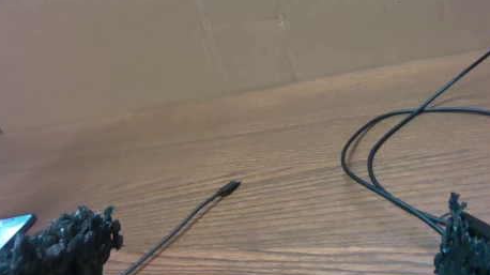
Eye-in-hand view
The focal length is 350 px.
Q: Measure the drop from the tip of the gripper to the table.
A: 18.3 cm
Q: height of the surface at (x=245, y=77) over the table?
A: 2.6 cm
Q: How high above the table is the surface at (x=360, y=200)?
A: 0.0 cm
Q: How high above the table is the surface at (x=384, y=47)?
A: 3.1 cm
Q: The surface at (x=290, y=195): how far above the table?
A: 0.0 cm
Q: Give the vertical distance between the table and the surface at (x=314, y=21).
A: 10.3 cm
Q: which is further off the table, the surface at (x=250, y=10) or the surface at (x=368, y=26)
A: the surface at (x=250, y=10)
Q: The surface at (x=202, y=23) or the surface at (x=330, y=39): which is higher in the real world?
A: the surface at (x=202, y=23)
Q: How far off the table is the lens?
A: 25.3 cm
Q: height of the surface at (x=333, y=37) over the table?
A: 6.8 cm
